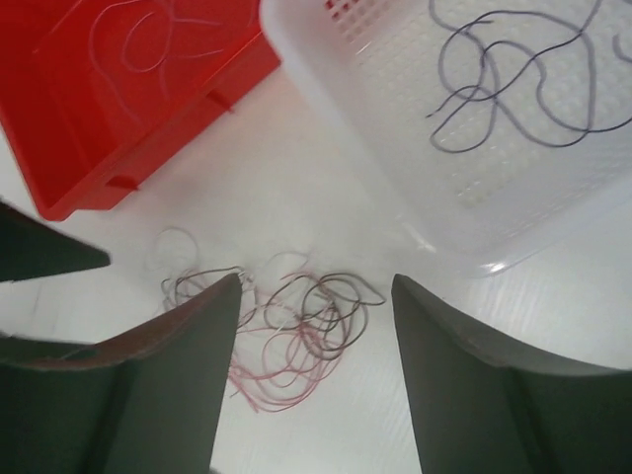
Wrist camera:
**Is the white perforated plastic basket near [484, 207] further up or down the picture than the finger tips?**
Up

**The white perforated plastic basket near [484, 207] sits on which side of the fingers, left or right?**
Right

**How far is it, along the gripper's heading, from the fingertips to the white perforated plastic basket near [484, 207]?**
Approximately 15.5 centimetres

